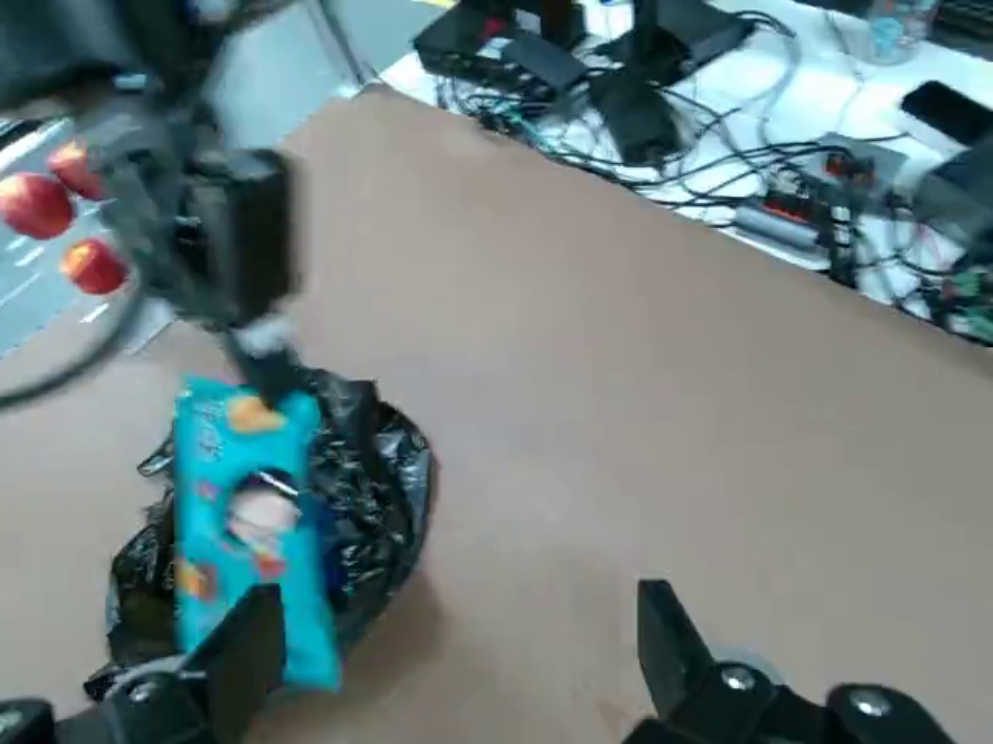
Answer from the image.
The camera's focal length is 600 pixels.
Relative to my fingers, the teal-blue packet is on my left.
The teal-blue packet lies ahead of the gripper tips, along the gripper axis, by 0.24 m.
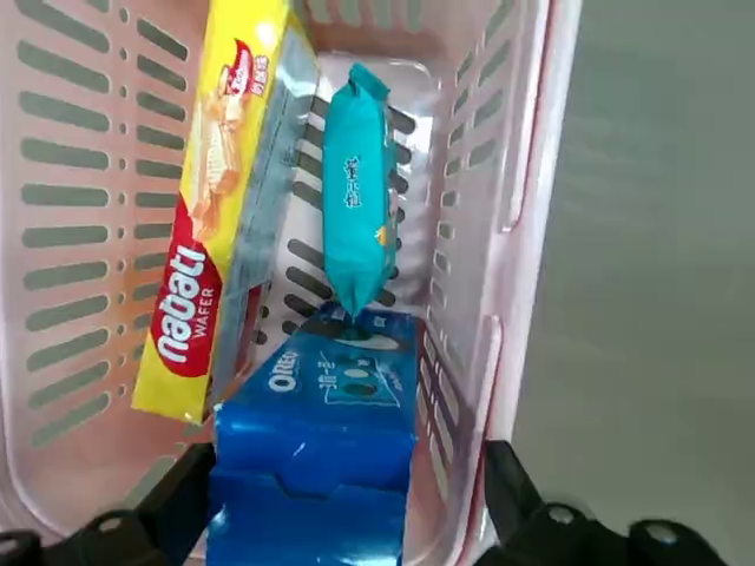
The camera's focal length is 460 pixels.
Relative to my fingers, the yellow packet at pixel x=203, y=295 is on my left.
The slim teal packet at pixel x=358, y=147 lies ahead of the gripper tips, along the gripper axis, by 0.10 m.
